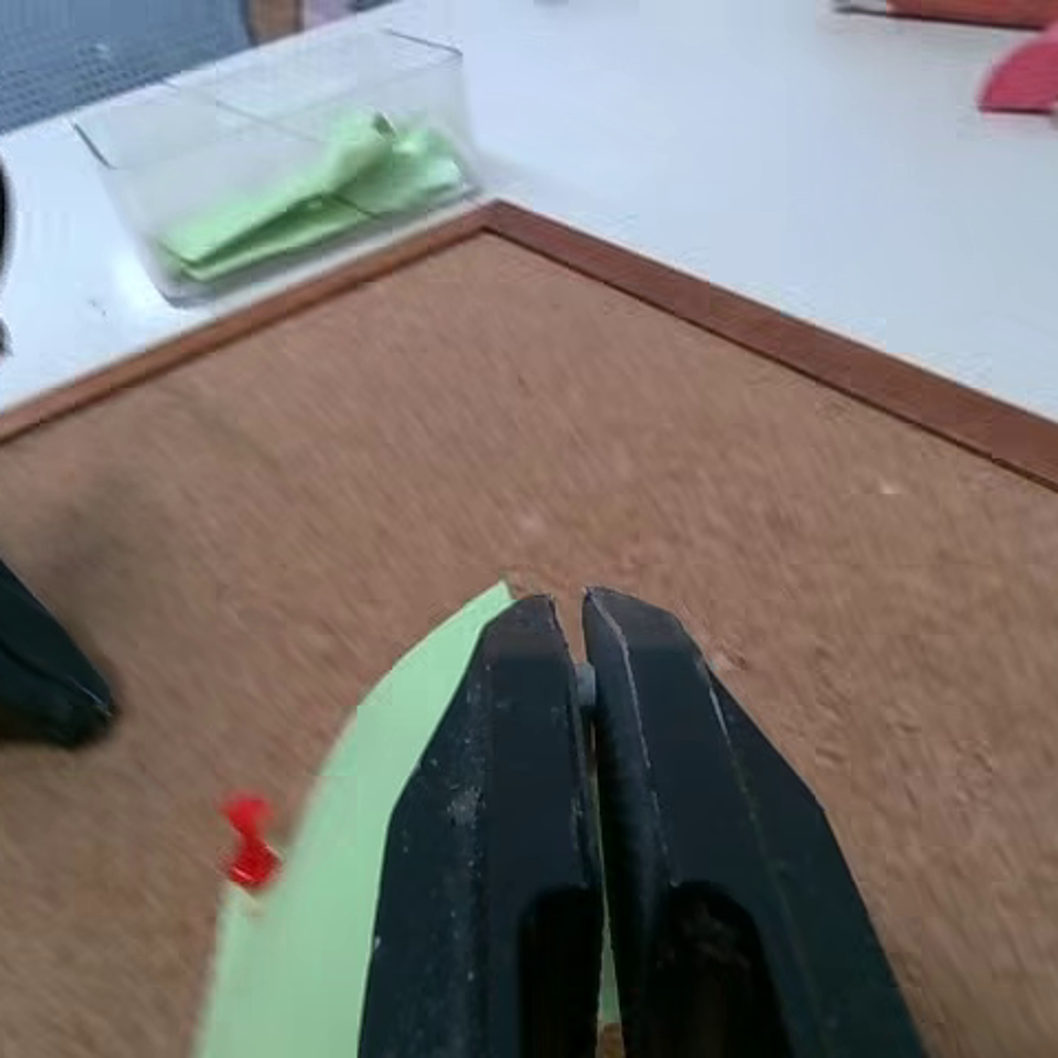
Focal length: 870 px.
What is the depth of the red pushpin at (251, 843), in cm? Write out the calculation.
True span ~ 1.5 cm
Edge pixels: (248, 796), (254, 888)
Apparent span = sqrt((254 - 248)**2 + (888 - 796)**2) = 92 px
Distance = focal length * true span / apparent span = 870 * 1.5 / 92 = 14.2 cm
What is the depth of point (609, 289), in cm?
26.5
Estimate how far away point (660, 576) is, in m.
0.17
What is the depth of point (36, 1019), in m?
0.13
